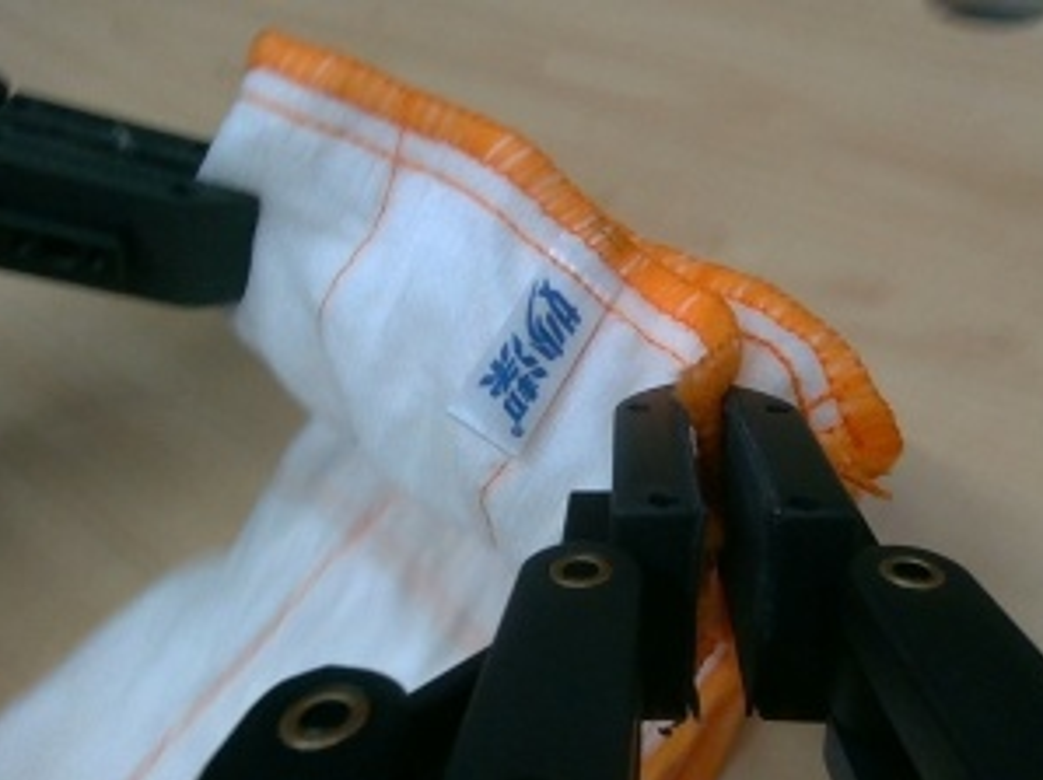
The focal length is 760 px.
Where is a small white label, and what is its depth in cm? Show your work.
Location: (516, 379)
Edges: (482, 432), (577, 289)
Size in the image = sqrt((577 - 482)**2 + (432 - 289)**2) = 172 px
Real size ~ 2.3 cm
Depth = focal length * real size / size in the image = 760 * 2.3 / 172 = 10.2 cm
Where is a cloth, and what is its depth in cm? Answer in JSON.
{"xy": [463, 313], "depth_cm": 10.5}
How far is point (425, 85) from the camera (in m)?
0.301
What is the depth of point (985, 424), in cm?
18.1
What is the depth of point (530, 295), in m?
0.102
